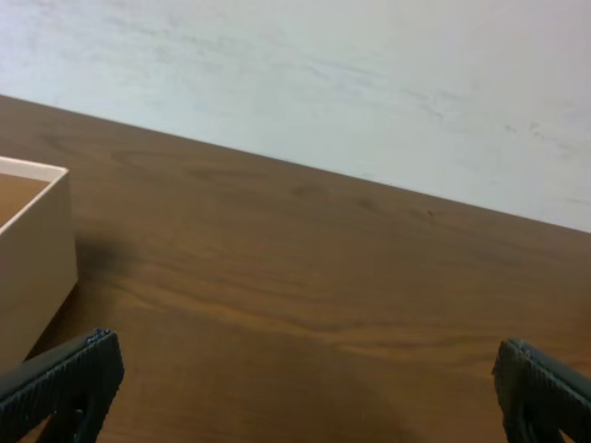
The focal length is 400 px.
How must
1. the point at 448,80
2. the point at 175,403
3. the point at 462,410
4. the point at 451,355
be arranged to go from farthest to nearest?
the point at 448,80, the point at 451,355, the point at 462,410, the point at 175,403

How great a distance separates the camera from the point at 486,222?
23.17 inches

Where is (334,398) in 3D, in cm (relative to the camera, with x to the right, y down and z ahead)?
(2.8, 12.6, 28.3)

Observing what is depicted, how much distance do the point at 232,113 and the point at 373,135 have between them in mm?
207

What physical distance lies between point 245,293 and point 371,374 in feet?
0.41

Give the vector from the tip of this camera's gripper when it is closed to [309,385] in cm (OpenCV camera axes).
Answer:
(0.9, 8.4, 19.3)

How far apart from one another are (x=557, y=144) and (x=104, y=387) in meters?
0.64

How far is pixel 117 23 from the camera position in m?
0.53

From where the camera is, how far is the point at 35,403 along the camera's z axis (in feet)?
0.23

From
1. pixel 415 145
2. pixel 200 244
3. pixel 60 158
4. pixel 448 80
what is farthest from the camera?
pixel 415 145

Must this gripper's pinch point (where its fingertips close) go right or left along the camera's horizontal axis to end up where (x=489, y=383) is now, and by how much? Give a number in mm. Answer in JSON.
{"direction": "right", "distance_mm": 158}

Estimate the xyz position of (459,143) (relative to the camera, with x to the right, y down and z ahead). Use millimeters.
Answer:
(238, -113, 569)

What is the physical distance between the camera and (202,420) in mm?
250

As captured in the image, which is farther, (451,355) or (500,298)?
(500,298)

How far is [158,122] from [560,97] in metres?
0.56

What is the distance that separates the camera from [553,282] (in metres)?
0.48

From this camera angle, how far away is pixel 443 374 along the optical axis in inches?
12.66

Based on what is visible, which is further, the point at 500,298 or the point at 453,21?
the point at 453,21

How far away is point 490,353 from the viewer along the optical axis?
13.93 inches

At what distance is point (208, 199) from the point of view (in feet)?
1.55

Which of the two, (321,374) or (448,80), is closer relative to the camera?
(321,374)

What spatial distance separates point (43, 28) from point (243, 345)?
520 millimetres

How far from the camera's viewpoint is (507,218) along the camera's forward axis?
614 mm

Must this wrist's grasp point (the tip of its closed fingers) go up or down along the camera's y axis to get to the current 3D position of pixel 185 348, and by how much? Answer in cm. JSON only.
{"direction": "down", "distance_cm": 5.9}

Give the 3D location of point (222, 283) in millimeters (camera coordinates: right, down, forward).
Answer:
(-65, 56, 359)

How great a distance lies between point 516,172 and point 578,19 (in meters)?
0.21

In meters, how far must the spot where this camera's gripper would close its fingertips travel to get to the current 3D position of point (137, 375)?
0.21
